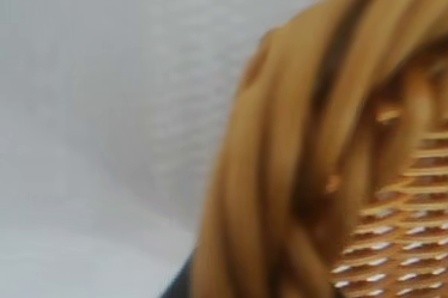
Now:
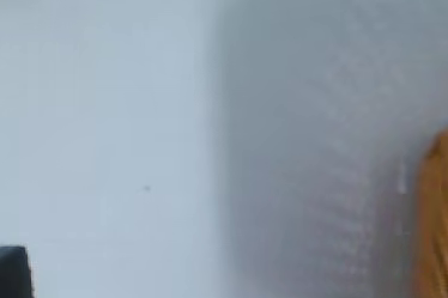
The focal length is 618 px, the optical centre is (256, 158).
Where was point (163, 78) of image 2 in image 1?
out of view
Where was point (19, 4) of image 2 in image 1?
out of view
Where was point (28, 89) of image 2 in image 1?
out of view
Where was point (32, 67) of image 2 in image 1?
out of view
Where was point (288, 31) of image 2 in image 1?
out of view
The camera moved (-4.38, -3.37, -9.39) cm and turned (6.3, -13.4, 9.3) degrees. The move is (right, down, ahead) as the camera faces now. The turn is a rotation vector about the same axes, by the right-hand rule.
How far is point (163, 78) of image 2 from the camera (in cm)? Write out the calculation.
Match in image 1: out of view, so can't triangulate
Depth by eye ≈ 26.1 cm
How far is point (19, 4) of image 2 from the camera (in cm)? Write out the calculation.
Match in image 1: out of view, so can't triangulate
Depth by eye ≈ 24.5 cm
